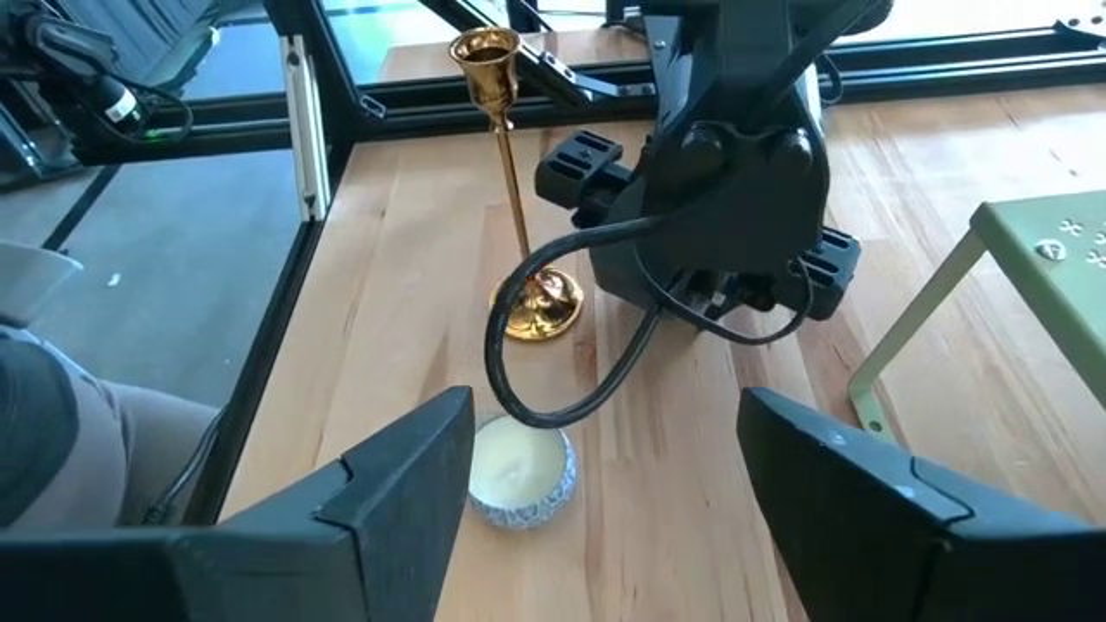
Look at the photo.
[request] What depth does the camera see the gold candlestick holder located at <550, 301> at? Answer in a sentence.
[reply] Measured from the camera, the gold candlestick holder located at <550, 301> is 38.9 centimeters away.
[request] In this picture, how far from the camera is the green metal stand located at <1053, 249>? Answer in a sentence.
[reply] The z-distance from the camera to the green metal stand located at <1053, 249> is 20.4 centimeters.
